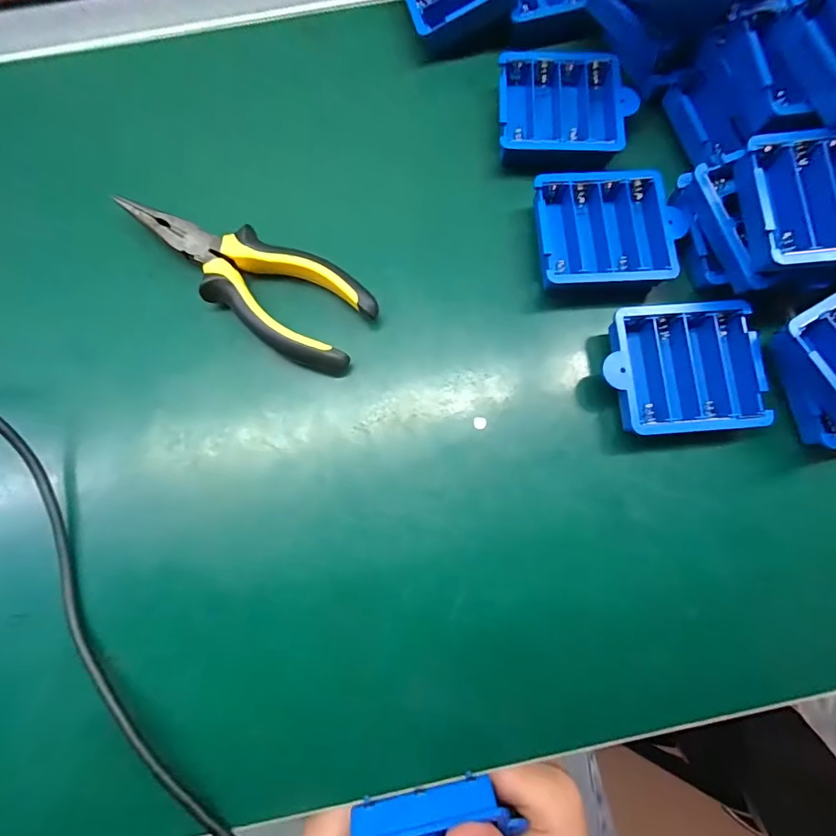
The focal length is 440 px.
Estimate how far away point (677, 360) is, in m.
0.215
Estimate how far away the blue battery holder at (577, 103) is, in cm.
25.6
